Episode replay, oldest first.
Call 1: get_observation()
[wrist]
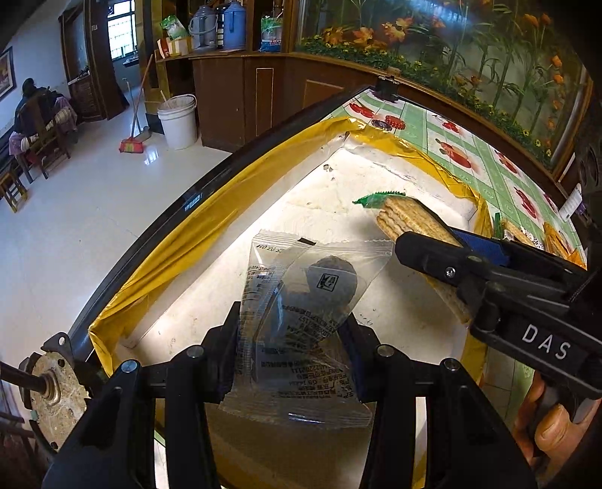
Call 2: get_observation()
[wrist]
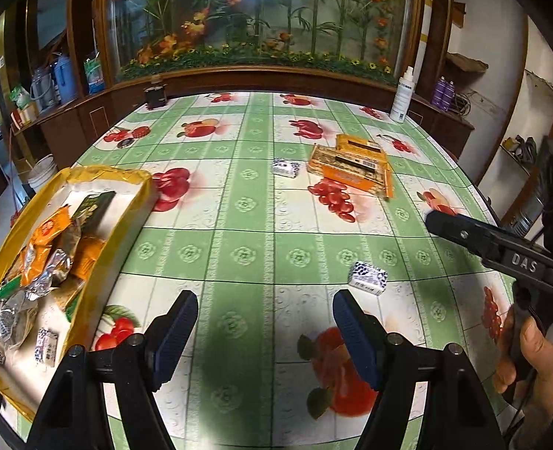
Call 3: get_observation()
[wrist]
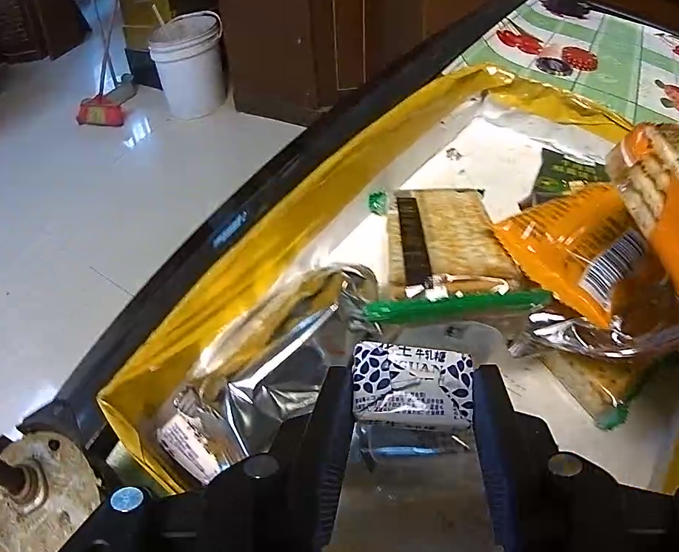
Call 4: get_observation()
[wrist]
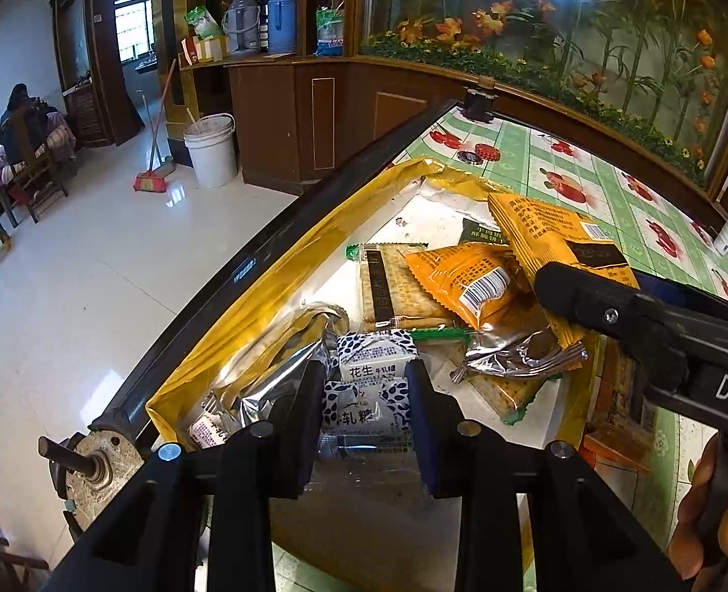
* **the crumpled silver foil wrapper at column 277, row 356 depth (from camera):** 13.7 cm
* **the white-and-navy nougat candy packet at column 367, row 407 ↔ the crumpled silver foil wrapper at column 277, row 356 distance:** 5.1 cm
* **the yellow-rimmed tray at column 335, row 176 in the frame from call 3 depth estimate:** 20.4 cm
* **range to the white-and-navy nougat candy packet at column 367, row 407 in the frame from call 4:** 10.7 cm
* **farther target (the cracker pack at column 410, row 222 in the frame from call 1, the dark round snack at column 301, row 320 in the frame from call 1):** The cracker pack
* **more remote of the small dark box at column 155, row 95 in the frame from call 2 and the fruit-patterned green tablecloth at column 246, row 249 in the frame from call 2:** The small dark box
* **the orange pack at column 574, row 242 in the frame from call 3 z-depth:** 14.0 cm
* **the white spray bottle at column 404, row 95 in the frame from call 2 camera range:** 46.9 cm
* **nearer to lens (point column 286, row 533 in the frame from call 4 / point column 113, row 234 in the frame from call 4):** Point column 286, row 533 in the frame from call 4
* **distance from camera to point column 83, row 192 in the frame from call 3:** 154.5 cm
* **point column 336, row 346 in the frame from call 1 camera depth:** 8.6 cm
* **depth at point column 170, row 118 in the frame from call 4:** 159.0 cm
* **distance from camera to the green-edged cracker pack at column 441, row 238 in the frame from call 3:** 17.2 cm
